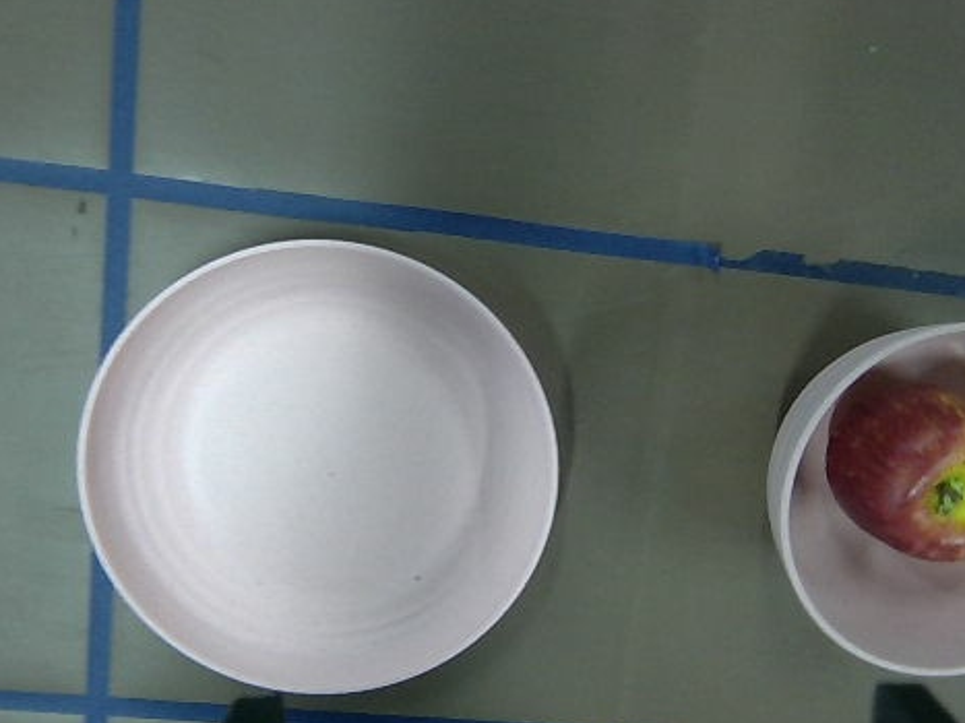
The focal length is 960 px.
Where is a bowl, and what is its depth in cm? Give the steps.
Location: (319, 434)
Edges: (79, 466), (556, 466)
Size in the image = 556 - 79 = 477 px
Physical size ≈ 19.9 cm
Depth = focal length * physical size / size in the image = 960 * 19.9 / 477 = 40.1 cm
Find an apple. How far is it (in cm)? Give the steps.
Location: (926, 472)
Edges: (886, 541), (958, 397)
Size in the image = sqrt((958 - 886)^2 + (541 - 397)^2) = 161 px
Physical size ≈ 6.6 cm
Depth = focal length * physical size / size in the image = 960 * 6.6 / 161 = 39.4 cm
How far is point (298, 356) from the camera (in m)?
0.42
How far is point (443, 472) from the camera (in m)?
0.43
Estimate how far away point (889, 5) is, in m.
0.41
